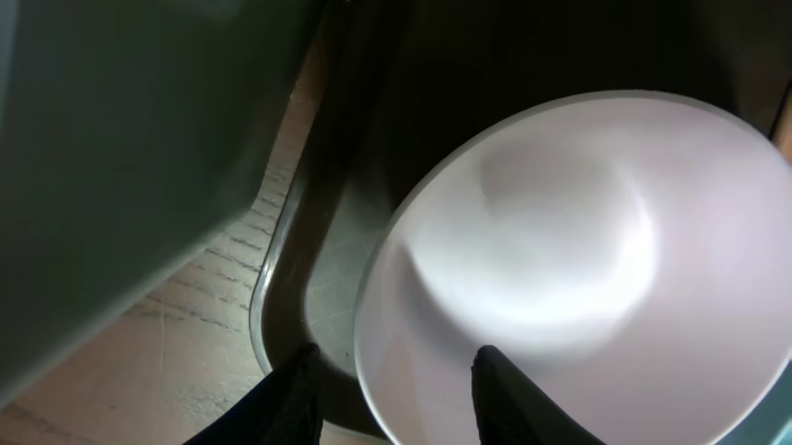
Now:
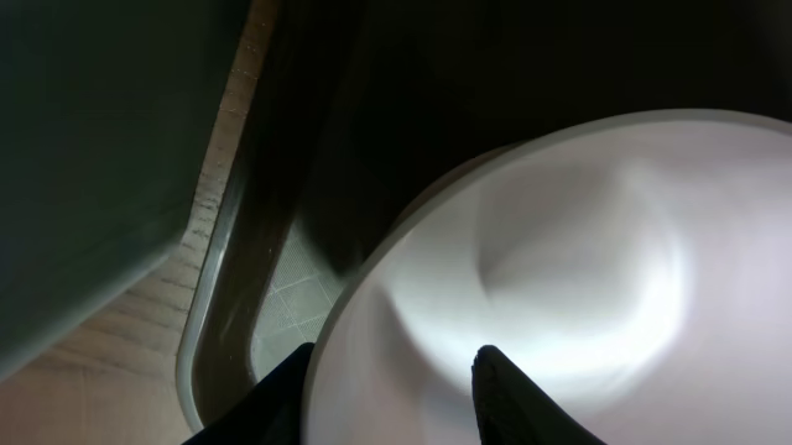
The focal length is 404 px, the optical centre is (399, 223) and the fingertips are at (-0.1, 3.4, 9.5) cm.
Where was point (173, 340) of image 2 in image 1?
[241, 293]
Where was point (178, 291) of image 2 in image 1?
[247, 250]
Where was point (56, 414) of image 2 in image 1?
[140, 355]
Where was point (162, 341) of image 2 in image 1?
[232, 294]
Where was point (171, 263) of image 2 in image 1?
[243, 226]
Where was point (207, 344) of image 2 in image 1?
[272, 296]
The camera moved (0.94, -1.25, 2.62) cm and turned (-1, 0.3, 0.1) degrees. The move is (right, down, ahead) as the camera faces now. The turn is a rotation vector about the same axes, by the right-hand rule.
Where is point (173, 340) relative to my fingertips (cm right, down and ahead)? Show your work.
Same point in image 1: (241, 293)
Lens distortion: small
Corrected for the turn = (241, 293) rotated by (1, -0.3, -0.1) degrees = (239, 286)
Parallax in x = 239 − 173 = 66 px
Pixels from centre = 239 − 399 = -160 px
Depth = (focal length × move right − pixels from centre × move ahead) ÷ parallax = (404 × 0.94 − (-160) × 2.62) ÷ 66 = (379.76 − (-419.2)) ÷ 66 = 798.96 ÷ 66 = 12.1 cm
Right of the camera = (x − centre x) × depth ÷ focal length = (173 − 399) × 12.1 ÷ 404 = -6.8 cm
Down from the camera = (y − centre y) × depth ÷ focal length = (340 − 223) × 12.1 ÷ 404 = 3.5 cm
From the fingertips = (right, down, depth) − fingertips = (-6.8, 3.5, 12.1) − (-0.1, 3.4, 9.5) = (-6.7, 0.1, 2.6) cm
Is that point where the fingertips would close? no
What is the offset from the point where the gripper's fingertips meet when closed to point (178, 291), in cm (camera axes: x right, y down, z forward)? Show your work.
Same point in image 1: (247, 250)
Lens distortion: small
Corrected for the turn = (247, 250) rotated by (1, -0.3, -0.1) degrees = (245, 243)
Parallax in x = 245 − 178 = 67 px
Pixels from centre = 245 − 399 = -154 px
Depth = (focal length × move right − pixels from centre × move ahead) ÷ parallax = (404 × 0.94 − (-154) × 2.62) ÷ 67 = (379.76 − (-403.48)) ÷ 67 = 783.24 ÷ 67 = 11.7 cm
Right of the camera = (x − centre x) × depth ÷ focal length = (178 − 399) × 11.7 ÷ 404 = -6.4 cm
Down from the camera = (y − centre y) × depth ÷ focal length = (291 − 223) × 11.7 ÷ 404 = 2.0 cm
From the fingertips = (right, down, depth) − fingertips = (-6.4, 2.0, 11.7) − (-0.1, 3.4, 9.5) = (-6.3, -1.4, 2.2) cm
Is that point where the fingertips would close? no
